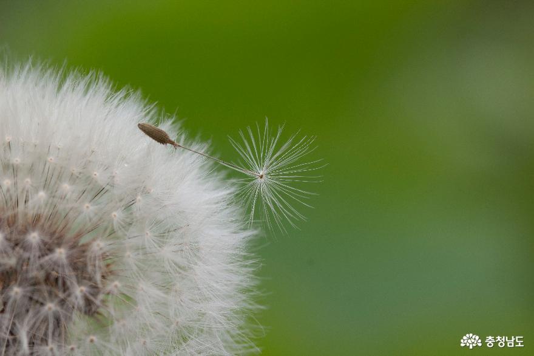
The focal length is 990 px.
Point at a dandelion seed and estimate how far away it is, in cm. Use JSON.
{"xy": [265, 172], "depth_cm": 8.6}
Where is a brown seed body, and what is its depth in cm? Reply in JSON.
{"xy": [156, 133], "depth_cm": 8.3}
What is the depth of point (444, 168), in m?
0.11
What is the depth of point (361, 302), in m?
0.10
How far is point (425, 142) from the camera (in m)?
0.11
